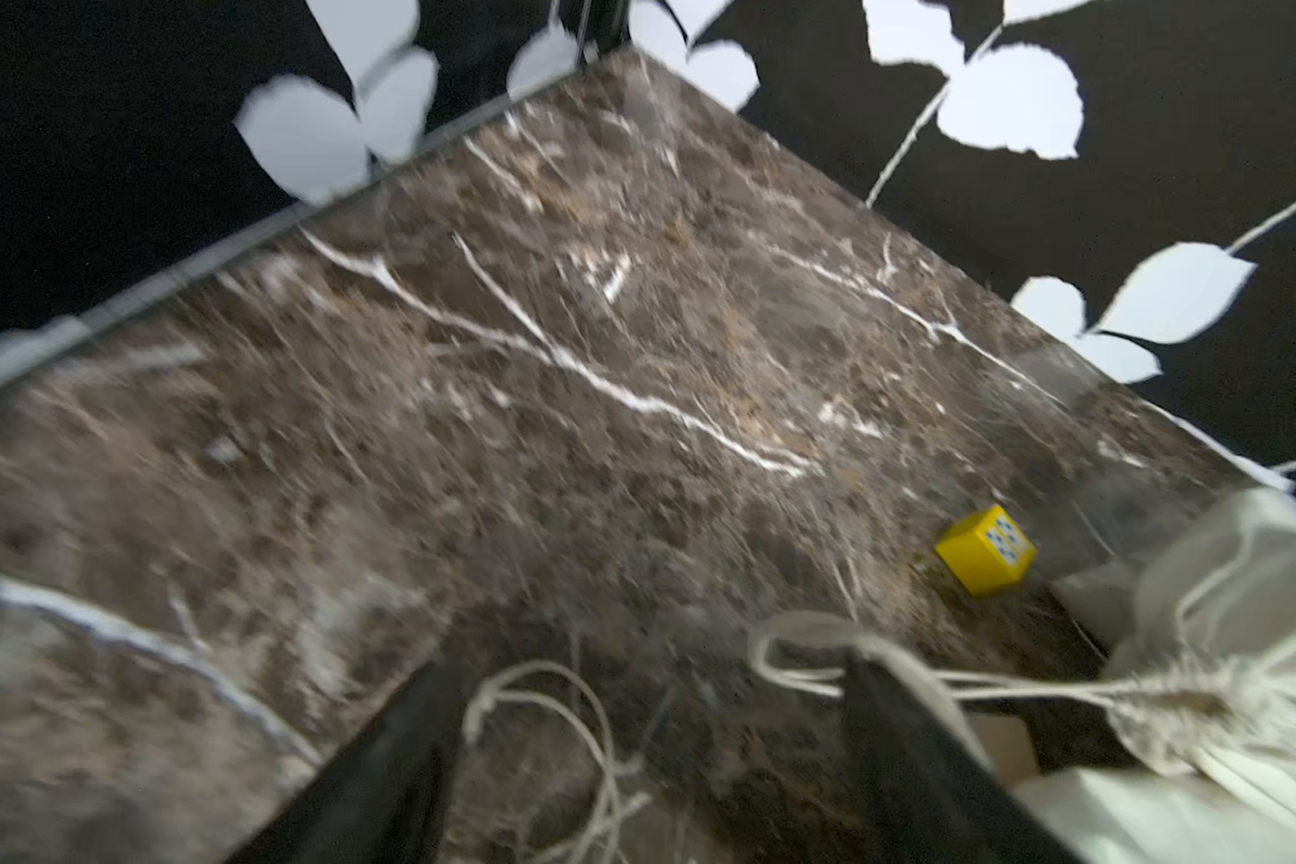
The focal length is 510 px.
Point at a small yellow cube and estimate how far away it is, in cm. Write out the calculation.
Location: (987, 549)
Opposite edges: (957, 576), (1017, 527)
Size in pixels = √((1017 - 957)² + (576 - 527)²) = 77 px
Actual size ≈ 3.9 cm
Depth = focal length × actual size / size in pixels = 510 × 3.9 / 77 = 25.8 cm
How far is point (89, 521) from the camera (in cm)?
16.9
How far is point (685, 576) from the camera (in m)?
0.229
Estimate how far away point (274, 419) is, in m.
0.205
